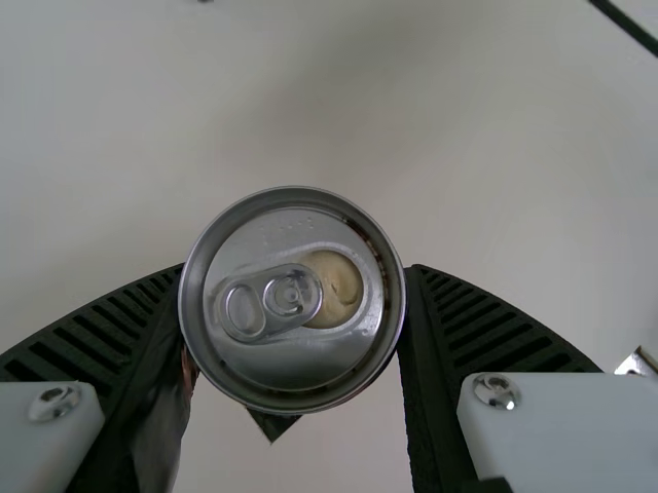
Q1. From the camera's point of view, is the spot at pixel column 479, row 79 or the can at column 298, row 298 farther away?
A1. spot at pixel column 479, row 79

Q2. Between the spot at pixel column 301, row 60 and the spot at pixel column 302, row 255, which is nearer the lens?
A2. spot at pixel column 302, row 255

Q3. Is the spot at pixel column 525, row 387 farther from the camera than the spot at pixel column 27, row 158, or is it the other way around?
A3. spot at pixel column 27, row 158

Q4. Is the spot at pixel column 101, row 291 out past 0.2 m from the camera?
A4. yep

